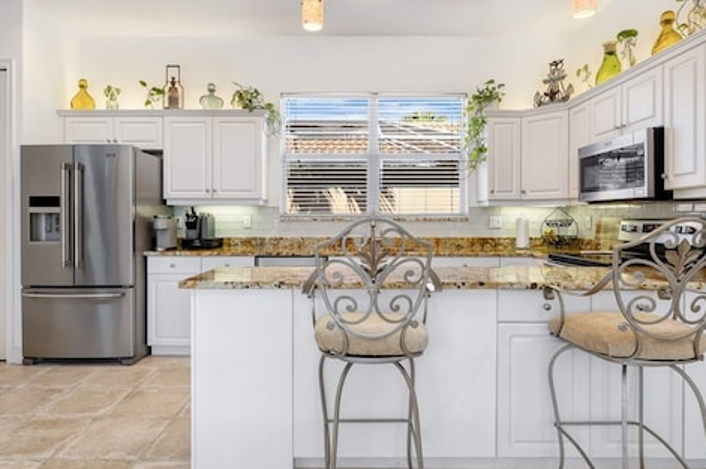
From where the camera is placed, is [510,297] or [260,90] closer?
[510,297]

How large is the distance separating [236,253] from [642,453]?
3014 millimetres

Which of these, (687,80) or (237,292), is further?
(687,80)

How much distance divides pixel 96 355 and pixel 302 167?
2415 mm

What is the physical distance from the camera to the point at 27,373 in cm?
345

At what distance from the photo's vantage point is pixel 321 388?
1.77 metres

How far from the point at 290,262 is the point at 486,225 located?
196 cm

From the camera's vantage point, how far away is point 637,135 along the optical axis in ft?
9.48

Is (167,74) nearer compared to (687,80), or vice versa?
(687,80)

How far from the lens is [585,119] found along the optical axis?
12.0 feet

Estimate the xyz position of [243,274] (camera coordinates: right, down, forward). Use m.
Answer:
(-0.50, 0.18, 2.08)

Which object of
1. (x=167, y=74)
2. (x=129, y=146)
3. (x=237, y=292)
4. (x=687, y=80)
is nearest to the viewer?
(x=237, y=292)

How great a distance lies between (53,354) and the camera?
3.63m

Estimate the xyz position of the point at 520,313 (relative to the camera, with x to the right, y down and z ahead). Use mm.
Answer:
(729, 343, 2027)

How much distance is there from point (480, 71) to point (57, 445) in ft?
14.5

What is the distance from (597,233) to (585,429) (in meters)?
2.45

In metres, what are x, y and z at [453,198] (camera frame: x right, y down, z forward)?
(1.00, -0.36, 4.59)

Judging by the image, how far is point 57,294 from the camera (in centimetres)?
361

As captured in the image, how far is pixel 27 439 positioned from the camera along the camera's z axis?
7.82 feet

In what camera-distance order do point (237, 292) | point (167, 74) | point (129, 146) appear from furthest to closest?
point (167, 74) > point (129, 146) > point (237, 292)

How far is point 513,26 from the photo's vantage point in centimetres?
419

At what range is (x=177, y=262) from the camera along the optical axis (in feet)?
12.7

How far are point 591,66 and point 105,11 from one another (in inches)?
168
